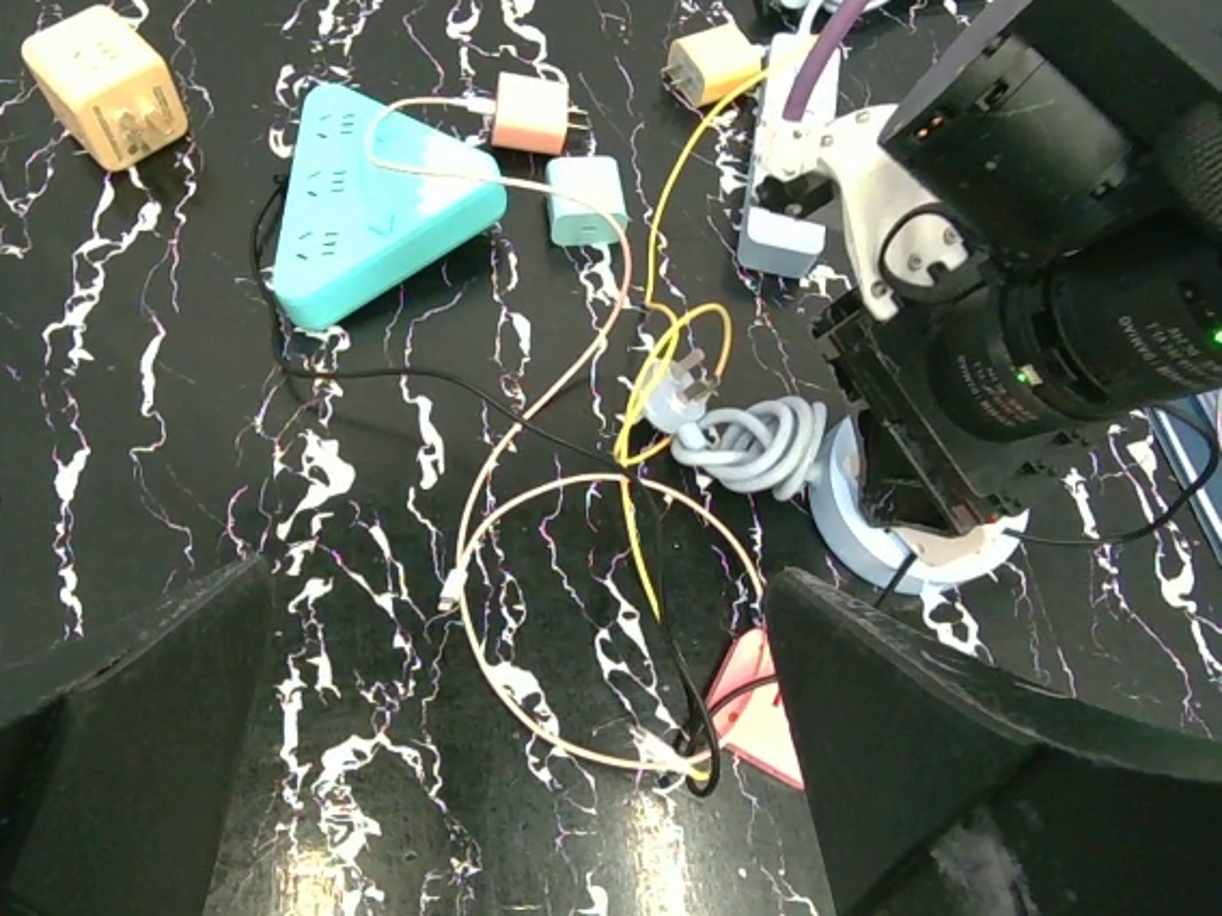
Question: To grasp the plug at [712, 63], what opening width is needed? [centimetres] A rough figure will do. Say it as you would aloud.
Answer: five centimetres

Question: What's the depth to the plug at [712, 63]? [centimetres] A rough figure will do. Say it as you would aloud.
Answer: fifty-two centimetres

